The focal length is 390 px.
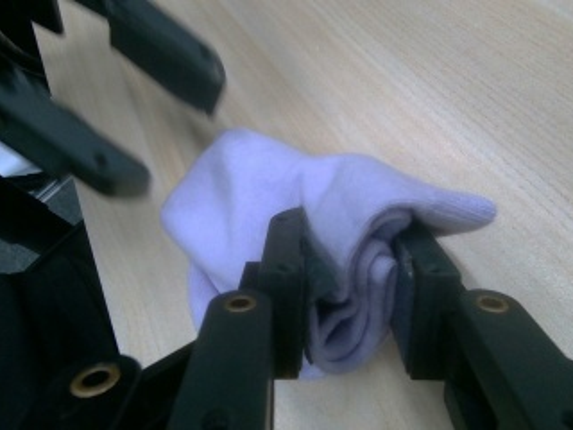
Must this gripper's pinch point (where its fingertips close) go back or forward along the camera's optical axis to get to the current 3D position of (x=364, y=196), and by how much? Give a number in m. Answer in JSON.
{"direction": "back", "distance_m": 0.032}

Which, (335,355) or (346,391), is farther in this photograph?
(346,391)

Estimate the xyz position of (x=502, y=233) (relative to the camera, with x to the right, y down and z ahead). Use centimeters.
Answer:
(6.1, 0.5, 10.6)

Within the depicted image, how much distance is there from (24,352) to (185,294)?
19.5 centimetres

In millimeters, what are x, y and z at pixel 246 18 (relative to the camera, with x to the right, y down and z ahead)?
(-19, -93, 186)

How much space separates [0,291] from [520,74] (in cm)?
35.9

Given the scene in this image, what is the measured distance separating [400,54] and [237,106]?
6.9 centimetres

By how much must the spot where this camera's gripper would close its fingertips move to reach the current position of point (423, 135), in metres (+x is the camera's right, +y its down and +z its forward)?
(0.031, -0.033, 0.015)

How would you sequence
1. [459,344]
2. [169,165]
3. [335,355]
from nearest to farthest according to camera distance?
[459,344]
[335,355]
[169,165]

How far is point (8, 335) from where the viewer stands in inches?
10.74

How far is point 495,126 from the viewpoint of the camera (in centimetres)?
11.8

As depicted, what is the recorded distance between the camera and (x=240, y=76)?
17.3 cm

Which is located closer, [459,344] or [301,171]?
[459,344]

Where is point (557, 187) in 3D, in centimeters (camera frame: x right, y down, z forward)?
(7.6, -0.8, 10.5)

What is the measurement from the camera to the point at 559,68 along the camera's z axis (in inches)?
4.57

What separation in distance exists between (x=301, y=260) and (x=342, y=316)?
0.057 ft

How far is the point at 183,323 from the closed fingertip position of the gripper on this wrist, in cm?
6.5

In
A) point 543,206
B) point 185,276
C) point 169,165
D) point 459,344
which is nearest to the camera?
point 459,344

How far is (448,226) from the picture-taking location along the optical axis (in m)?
0.085

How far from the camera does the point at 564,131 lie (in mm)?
109

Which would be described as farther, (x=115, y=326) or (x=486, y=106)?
(x=115, y=326)

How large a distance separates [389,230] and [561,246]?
55 millimetres

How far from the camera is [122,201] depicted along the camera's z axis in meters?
0.173

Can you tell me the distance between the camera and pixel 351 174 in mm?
86

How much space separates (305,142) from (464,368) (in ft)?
0.332

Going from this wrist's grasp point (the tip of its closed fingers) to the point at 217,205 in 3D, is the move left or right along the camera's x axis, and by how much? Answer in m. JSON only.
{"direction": "left", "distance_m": 0.032}

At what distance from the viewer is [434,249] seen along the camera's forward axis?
0.073 m
